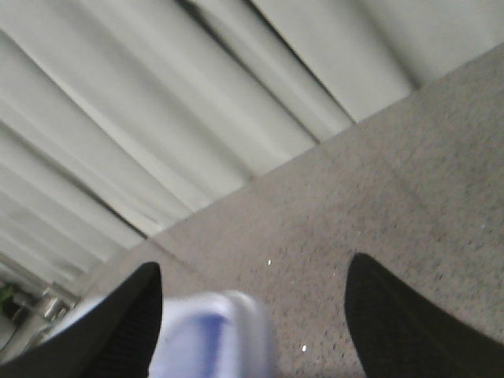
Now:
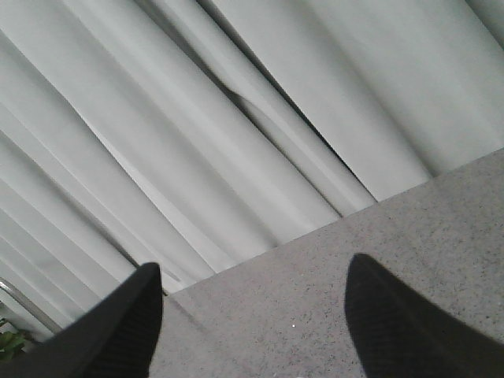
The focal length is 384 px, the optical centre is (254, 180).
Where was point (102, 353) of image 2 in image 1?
on the gripper
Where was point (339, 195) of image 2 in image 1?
[314, 120]
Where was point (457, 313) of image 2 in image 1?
[438, 240]
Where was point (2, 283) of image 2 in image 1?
out of view
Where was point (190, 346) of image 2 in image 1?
[171, 288]
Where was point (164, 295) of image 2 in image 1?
[145, 239]
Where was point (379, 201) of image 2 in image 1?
[358, 121]
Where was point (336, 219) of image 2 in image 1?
[312, 145]
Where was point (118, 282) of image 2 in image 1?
[97, 228]
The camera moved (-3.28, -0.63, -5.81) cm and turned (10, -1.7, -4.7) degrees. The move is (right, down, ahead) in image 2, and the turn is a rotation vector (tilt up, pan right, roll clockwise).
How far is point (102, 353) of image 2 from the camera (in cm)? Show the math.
In image 1: it moves with the camera, so can't triangulate
Depth ~ 7.2 cm
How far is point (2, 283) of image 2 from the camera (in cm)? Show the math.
In image 1: out of view, so can't triangulate
Depth ~ 103.8 cm
